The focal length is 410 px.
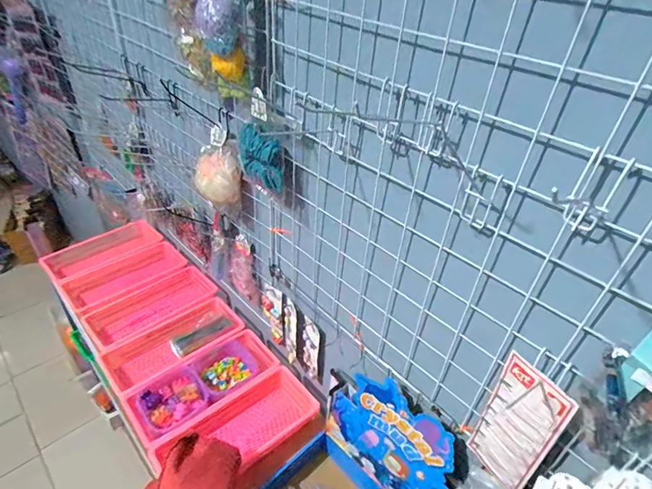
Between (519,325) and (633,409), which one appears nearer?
(633,409)

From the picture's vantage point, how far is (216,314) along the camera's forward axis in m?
1.04

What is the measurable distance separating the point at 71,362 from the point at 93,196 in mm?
771

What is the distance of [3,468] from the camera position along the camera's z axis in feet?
4.62

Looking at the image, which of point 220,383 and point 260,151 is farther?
point 220,383

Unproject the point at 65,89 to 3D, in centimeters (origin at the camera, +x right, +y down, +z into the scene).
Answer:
(-98.5, -58.7, 155.5)

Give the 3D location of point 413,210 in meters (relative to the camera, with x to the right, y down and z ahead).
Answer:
(0.112, -0.044, 0.524)

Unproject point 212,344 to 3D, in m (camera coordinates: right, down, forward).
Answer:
(-0.259, 0.228, 0.937)

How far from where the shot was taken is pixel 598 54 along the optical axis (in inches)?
13.03

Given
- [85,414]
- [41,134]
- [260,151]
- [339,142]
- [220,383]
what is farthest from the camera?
[41,134]

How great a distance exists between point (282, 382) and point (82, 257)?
28.58 inches

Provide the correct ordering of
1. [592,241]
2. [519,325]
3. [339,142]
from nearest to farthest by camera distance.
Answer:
[592,241], [519,325], [339,142]

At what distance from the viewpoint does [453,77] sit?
0.42 m

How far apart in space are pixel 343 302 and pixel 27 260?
81.66 inches

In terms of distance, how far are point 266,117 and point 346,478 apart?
0.67m

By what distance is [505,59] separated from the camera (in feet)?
1.23

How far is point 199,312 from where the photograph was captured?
1.04m

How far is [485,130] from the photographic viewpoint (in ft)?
1.36

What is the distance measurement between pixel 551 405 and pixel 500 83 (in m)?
0.35

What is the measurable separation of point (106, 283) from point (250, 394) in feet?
1.90

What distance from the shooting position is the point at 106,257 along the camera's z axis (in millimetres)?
1171

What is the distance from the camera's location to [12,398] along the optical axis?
1503mm
